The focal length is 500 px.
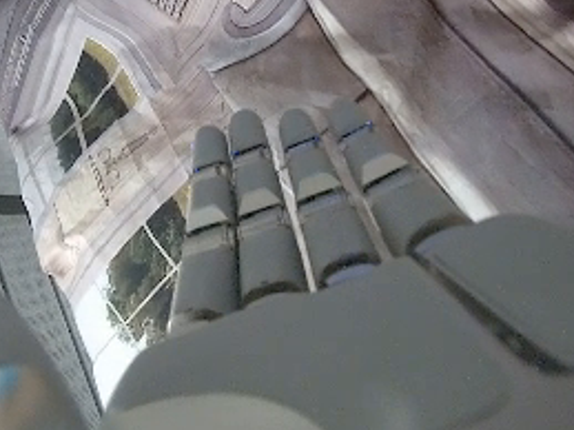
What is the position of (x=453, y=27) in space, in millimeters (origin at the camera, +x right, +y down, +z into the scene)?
(191, -205, 605)

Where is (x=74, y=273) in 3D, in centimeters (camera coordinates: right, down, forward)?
(-33.0, 8.3, 73.3)

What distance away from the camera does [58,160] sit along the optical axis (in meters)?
0.792

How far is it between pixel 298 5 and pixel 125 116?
1.014 ft

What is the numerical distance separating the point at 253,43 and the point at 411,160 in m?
0.267

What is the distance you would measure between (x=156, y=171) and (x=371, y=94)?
300mm

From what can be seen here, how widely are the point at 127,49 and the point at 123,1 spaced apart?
0.073 metres

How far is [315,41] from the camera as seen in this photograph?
0.663 metres

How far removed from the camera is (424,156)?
2.015 feet

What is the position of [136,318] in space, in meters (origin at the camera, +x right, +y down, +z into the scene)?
(-0.216, 0.133, 0.689)

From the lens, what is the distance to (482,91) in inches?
23.43

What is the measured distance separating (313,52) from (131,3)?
1.010 feet

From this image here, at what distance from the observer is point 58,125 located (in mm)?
837

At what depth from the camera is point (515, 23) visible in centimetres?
56.9

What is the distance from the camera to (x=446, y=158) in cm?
60.4

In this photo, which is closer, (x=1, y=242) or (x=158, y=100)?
(x=158, y=100)

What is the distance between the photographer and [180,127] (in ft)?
2.260

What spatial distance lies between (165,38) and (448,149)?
443mm

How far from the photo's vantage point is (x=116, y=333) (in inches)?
27.86
